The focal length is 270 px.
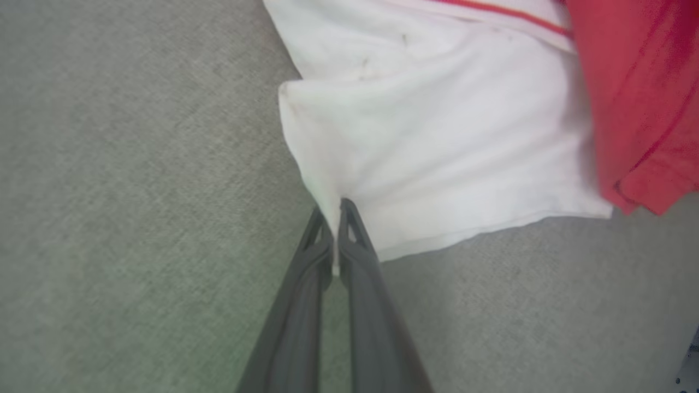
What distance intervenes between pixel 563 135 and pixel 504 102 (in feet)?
0.10

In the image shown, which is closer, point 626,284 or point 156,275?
point 156,275

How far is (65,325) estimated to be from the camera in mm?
92

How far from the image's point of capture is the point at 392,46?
108mm

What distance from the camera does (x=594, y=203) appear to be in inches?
4.49

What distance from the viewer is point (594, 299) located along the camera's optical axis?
11.5 centimetres

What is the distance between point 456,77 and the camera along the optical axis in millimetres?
106

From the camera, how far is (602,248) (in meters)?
0.12

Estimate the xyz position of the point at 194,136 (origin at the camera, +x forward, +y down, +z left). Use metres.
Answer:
(0.106, -0.021, 0.061)

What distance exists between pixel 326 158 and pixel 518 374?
0.12 m

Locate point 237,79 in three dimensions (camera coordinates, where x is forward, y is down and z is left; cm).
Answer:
(11.1, -4.6, 4.6)

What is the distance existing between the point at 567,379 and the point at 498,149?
105mm

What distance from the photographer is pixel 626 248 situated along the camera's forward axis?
121 mm

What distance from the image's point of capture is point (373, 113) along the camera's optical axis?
0.10 m

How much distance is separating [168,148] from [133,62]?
0.04 meters

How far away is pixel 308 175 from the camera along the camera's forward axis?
3.85 inches

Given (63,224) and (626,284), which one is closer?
(63,224)

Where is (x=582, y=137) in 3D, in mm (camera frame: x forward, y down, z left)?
(114, -23, -103)

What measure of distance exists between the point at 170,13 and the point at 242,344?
0.467 ft

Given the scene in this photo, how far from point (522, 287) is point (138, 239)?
0.505ft
